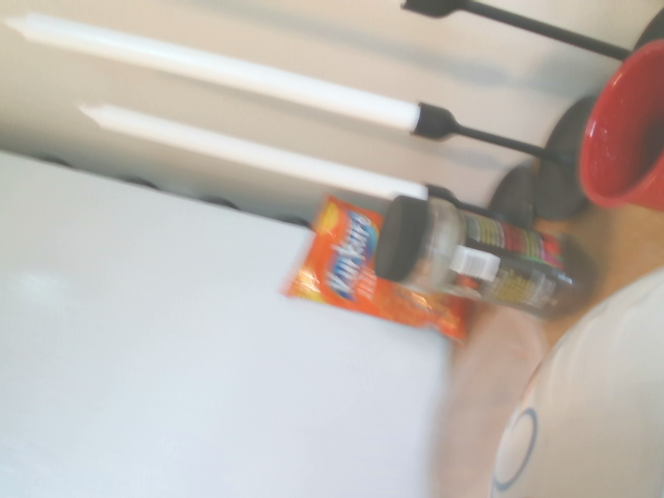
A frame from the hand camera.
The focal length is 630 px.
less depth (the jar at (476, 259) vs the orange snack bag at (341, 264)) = The jar
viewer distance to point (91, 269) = 65.8 cm
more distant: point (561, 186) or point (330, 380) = Point (330, 380)
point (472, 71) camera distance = 52.7 cm
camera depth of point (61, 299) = 63.8 cm
